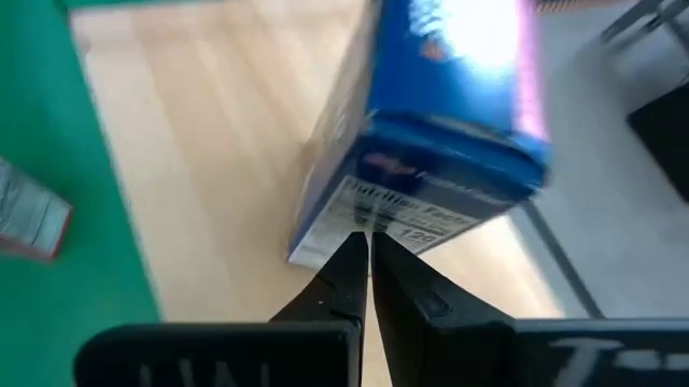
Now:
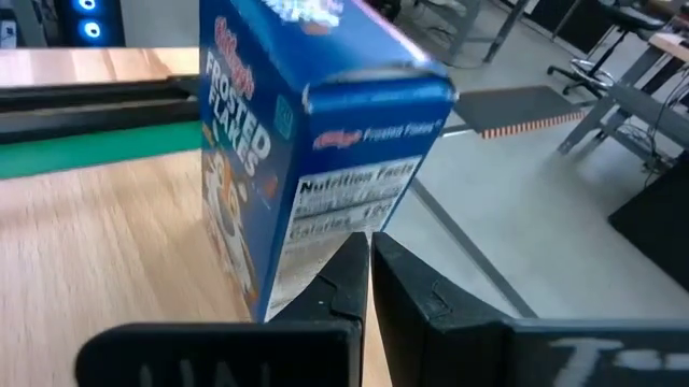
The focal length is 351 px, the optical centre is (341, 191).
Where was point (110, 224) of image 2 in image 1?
[225, 53]
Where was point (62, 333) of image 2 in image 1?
[213, 129]
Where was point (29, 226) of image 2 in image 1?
[167, 49]
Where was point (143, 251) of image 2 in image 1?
[254, 77]
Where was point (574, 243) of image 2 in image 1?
[585, 138]
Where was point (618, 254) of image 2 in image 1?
[625, 152]
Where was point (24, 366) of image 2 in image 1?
[196, 145]
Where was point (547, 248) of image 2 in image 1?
[557, 140]
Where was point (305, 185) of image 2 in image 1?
moved
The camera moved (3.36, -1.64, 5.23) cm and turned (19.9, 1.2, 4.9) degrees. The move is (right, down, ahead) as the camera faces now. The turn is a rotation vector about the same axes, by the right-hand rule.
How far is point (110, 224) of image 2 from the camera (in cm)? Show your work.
Same point in image 1: (225, 53)
Lens distortion: small
Corrected for the turn = (225, 53) rotated by (-19.9, -1.2, -4.9) degrees = (219, 191)
Parallax in x = 219 − 110 = 109 px
Pixels from centre = 219 − 341 = -122 px
Depth = (focal length × move right − pixels from centre × move ahead) ÷ parallax = (351 × 3.36 − (-122) × 5.23) ÷ 109 = (1179.36 − (-638.06)) ÷ 109 = 1817.42 ÷ 109 = 16.7 cm
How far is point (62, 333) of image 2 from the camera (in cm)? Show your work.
Same point in image 1: (213, 129)
Lens distortion: small
Corrected for the turn = (213, 129) rotated by (-19.9, -1.2, -4.9) degrees = (204, 264)
Parallax in x = 204 − 62 = 142 px
Pixels from centre = 204 − 341 = -137 px
Depth = (focal length × move right − pixels from centre × move ahead) ÷ parallax = (351 × 3.36 − (-137) × 5.23) ÷ 142 = (1179.36 − (-716.51)) ÷ 142 = 1895.87 ÷ 142 = 13.4 cm
